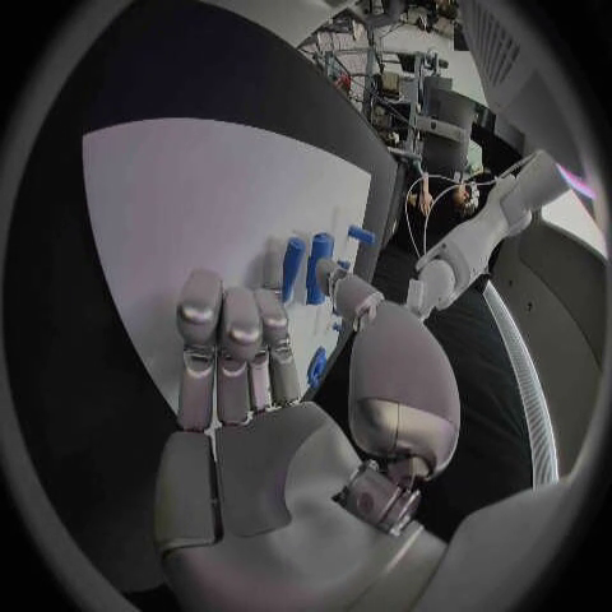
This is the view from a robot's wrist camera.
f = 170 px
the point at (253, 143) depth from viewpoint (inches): 3.6
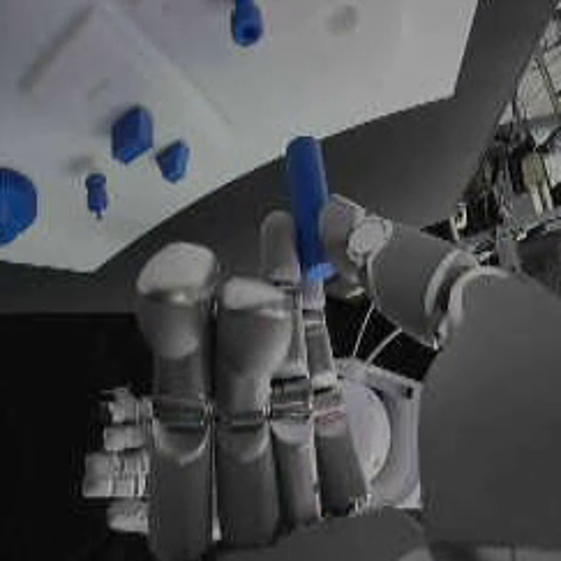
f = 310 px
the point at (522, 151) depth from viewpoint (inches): 39.3
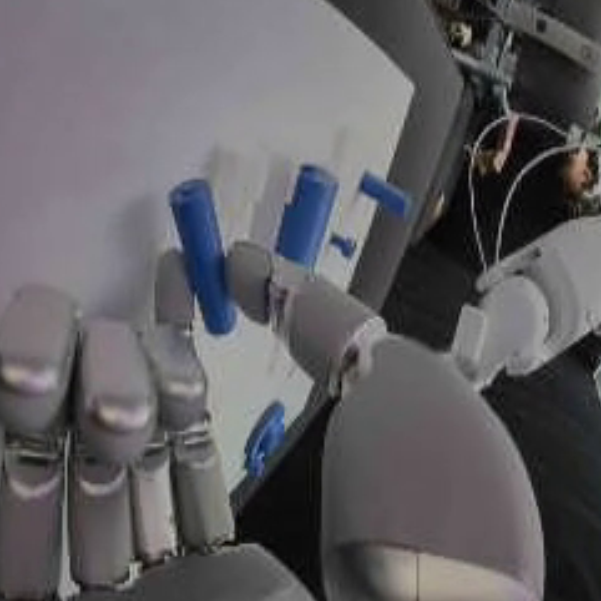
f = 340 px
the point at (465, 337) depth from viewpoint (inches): 14.4
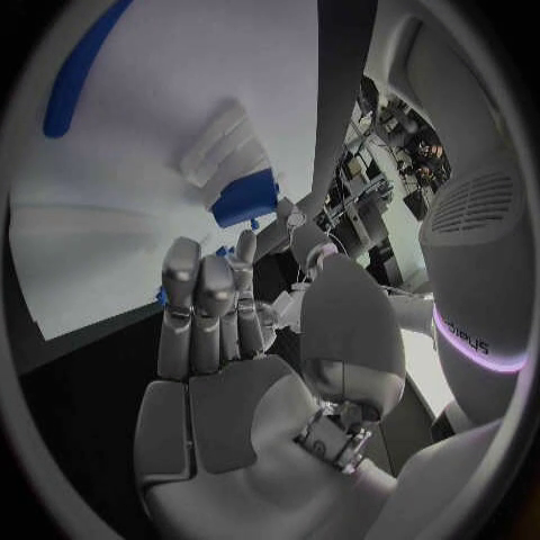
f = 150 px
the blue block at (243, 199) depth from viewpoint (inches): 5.1
